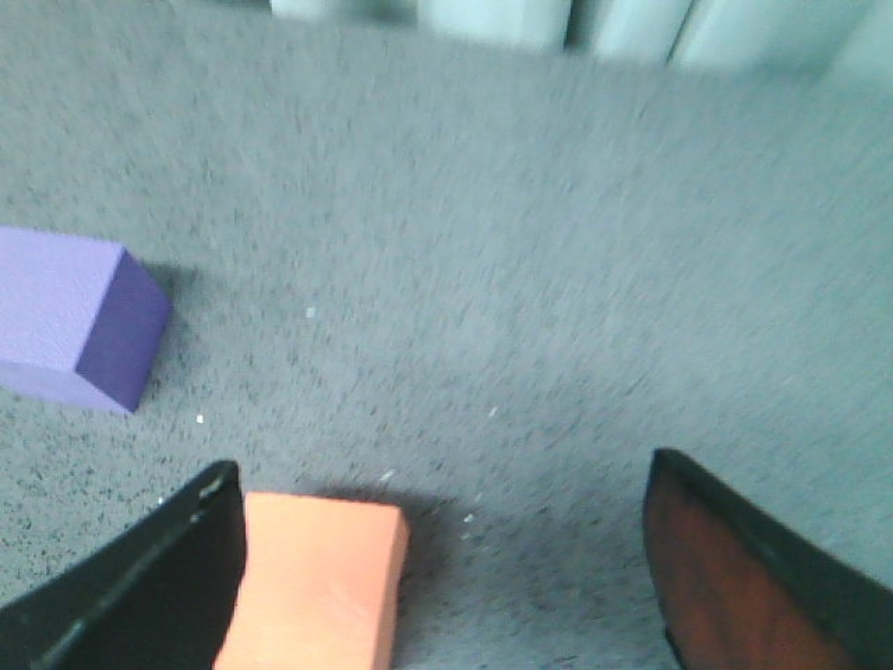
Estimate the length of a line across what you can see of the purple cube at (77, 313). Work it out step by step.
True size ≈ 8.0 cm
Edges: (63, 401), (90, 237)
Size in pixels = √((90 − 63)² + (401 − 237)²) = 166 px
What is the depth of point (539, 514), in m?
0.316
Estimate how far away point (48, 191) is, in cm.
39.1
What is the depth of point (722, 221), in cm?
38.3
